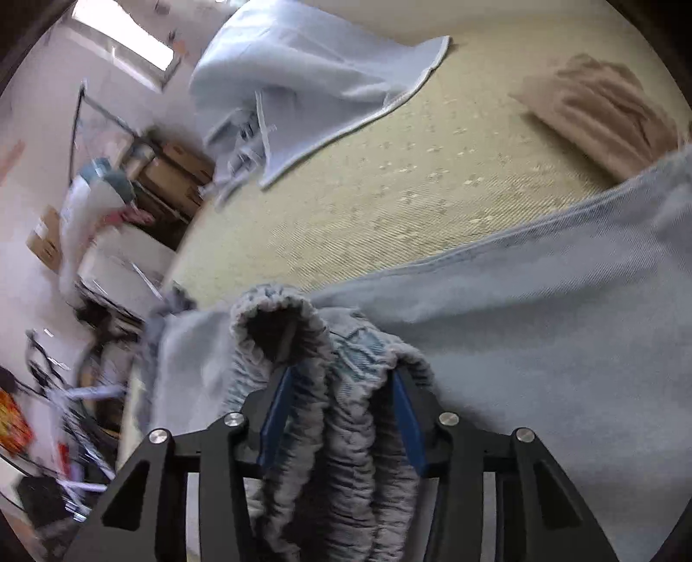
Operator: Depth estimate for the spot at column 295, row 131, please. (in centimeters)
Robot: About 47.7 centimeters
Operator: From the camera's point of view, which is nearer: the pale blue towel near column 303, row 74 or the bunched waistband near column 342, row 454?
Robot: The bunched waistband
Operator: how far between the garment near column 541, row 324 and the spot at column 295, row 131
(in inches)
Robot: About 22.0 inches
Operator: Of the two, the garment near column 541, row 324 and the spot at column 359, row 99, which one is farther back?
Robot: The spot at column 359, row 99
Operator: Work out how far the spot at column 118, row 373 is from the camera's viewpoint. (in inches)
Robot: About 42.6 inches
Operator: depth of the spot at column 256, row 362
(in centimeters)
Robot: About 11.0 centimeters
